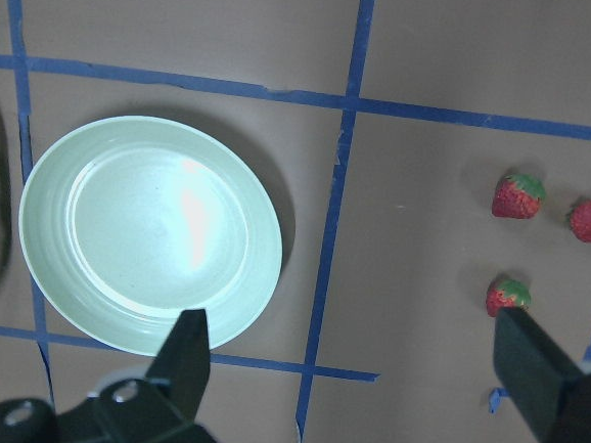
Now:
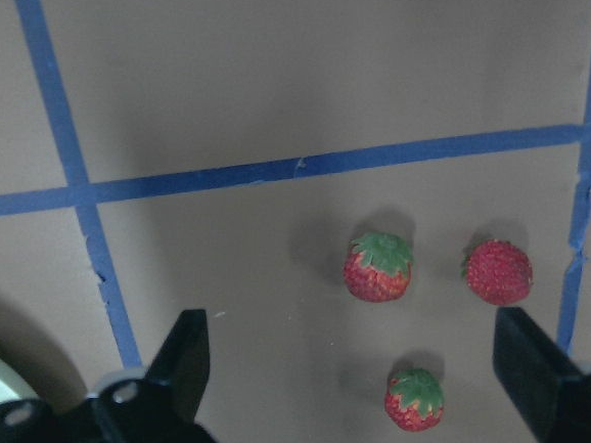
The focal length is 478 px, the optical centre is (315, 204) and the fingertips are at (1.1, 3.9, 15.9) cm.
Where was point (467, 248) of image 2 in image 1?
[573, 204]
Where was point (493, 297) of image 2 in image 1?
[589, 233]
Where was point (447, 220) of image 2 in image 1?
[567, 180]
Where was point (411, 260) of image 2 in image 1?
[544, 195]
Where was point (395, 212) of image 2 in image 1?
[536, 165]
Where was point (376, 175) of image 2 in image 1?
[532, 138]
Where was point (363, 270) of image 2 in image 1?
[516, 191]
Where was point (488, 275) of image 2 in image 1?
[589, 218]
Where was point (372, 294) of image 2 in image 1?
[517, 208]
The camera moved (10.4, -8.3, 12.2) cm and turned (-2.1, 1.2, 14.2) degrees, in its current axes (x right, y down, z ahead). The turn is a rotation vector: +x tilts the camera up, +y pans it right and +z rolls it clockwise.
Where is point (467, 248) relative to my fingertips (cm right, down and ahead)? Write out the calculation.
Same point in image 1: (573, 204)
Lens distortion: small
With the camera's turn undone = (573, 204) rotated by (2.1, -1.2, -14.2) degrees = (551, 125)
Disparity in y = 125 − 248 = -123 px
Pixels from centre = 125 − 204 = -79 px
Depth = (focal length × move down − pixels from centre × move ahead) ÷ disparity = (478 × (-8.3) − (-79) × 12.2) ÷ (-123) = (-3967.4 − (-963.8)) ÷ (-123) = -3003.6 ÷ (-123) = 24.4 cm
Right of the camera = (x − centre x) × depth ÷ focal length = (467 − 315) × 24.4 ÷ 478 = 7.8 cm
Down from the camera = (y − centre y) × depth ÷ focal length = (248 − 204) × 24.4 ÷ 478 = 2.2 cm
Offset = (right, down, depth) − fingertips = (7.8, 2.2, 24.4) − (1.1, 3.9, 15.9) = (6.7, -1.7, 8.5) cm
Between the fingers? no
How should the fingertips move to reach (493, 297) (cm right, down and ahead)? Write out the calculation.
Same point in image 1: (589, 233)
Lens distortion: small
With the camera's turn undone = (589, 233) rotated by (2.1, -1.2, -14.2) degrees = (573, 149)
Disparity in y = 149 − 297 = -148 px
Pixels from centre = 149 − 204 = -55 px
Depth = (focal length × move down − pixels from centre × move ahead) ÷ disparity = (478 × (-8.3) − (-55) × 12.2) ÷ (-148) = (-3967.4 − (-671)) ÷ (-148) = -3296.4 ÷ (-148) = 22.3 cm
Right of the camera = (x − centre x) × depth ÷ focal length = (493 − 315) × 22.3 ÷ 478 = 8.3 cm
Down from the camera = (y − centre y) × depth ÷ focal length = (297 − 204) × 22.3 ÷ 478 = 4.3 cm
Offset = (right, down, depth) − fingertips = (8.3, 4.3, 22.3) − (1.1, 3.9, 15.9) = (7.2, 0.4, 6.4) cm
Between the fingers? no
